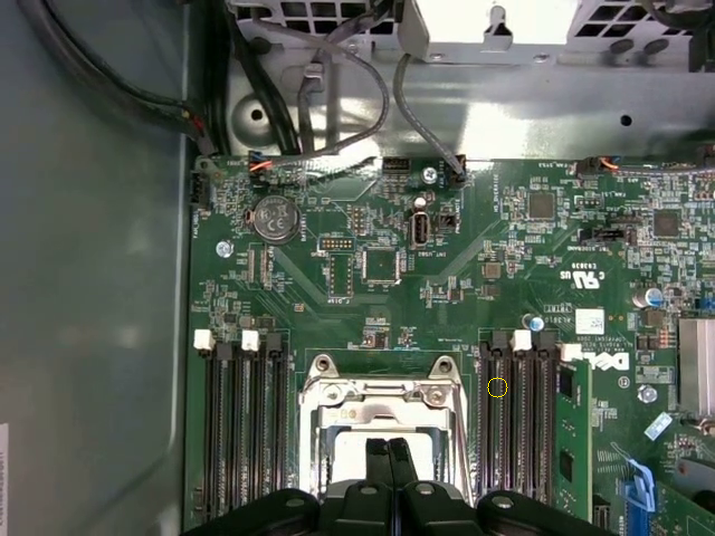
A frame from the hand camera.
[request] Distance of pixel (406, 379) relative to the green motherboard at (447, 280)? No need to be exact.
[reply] 5 centimetres
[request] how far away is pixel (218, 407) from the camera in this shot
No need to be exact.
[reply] 20 centimetres
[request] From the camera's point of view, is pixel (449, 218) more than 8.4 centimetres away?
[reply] yep
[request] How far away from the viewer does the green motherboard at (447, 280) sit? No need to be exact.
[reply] 20 centimetres
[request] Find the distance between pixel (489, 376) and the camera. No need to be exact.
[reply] 20 centimetres
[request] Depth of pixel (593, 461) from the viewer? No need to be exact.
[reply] 20 centimetres
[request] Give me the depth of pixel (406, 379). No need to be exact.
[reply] 20 centimetres
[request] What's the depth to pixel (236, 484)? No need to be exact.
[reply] 20 centimetres
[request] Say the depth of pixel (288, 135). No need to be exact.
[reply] 22 centimetres
